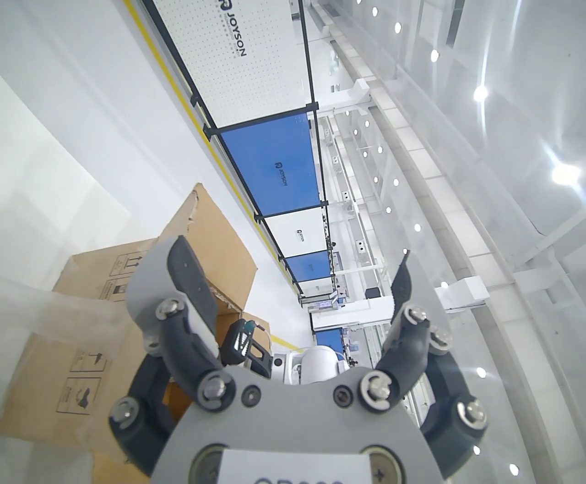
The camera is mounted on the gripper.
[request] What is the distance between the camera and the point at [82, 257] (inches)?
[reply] 12 inches
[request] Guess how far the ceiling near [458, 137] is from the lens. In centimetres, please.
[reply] 544 centimetres
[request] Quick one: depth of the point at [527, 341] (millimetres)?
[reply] 4486 millimetres
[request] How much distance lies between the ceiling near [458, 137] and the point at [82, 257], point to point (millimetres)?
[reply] 7319 millimetres
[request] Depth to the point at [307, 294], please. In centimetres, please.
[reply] 650 centimetres
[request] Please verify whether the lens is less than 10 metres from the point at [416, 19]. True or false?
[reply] True
